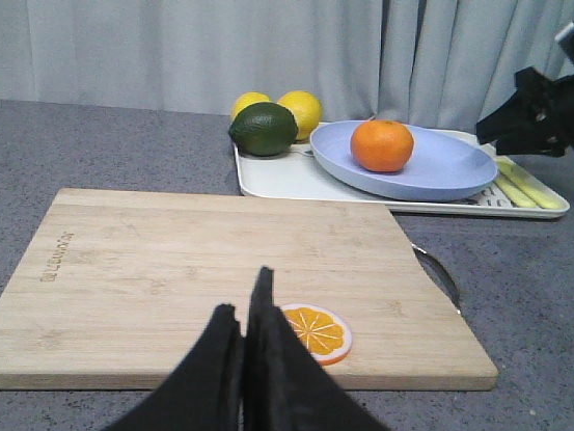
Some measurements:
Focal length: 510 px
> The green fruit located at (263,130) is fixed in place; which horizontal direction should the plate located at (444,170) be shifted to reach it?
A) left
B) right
A
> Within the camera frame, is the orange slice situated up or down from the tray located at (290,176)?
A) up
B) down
B
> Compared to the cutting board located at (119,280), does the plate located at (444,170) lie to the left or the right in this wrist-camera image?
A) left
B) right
B
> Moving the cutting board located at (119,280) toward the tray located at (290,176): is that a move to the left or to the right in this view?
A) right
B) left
A
